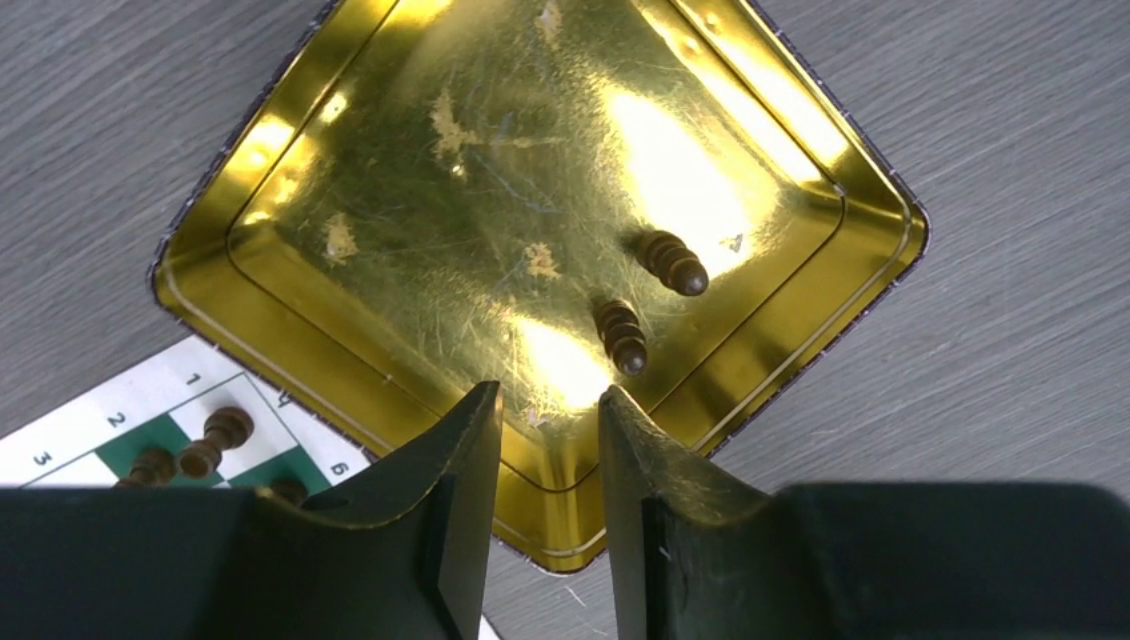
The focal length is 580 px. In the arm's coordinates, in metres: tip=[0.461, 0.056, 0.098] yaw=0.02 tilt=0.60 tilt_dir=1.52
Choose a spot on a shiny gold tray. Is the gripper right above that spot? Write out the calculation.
Shiny gold tray: pixel (333, 175)
Going straight down, the gripper lands at: (540, 318)
Error right in the picture ≈ -0.073 m
Error up in the picture ≈ 0.054 m
Picture right, in the arm's axes = (cos(yaw), sin(yaw)) = (cos(0.02), sin(0.02)) = (1.000, 0.020)
Picture up, in the arm's axes = (-sin(yaw), cos(yaw)) = (-0.020, 1.000)
Move = error right × picture right + error up × picture up = -0.073 × (1.000, 0.020) + 0.054 × (-0.020, 1.000) = (-0.074, 0.053) m
New position = tip + move = (0.461, 0.056) + (-0.074, 0.053) = (0.387, 0.109) m
Length of the move = √((-0.074)² + 0.053²) = 0.091 m
Lined up (within 0.02 m)? 0.091 ≥ 0.02, so no
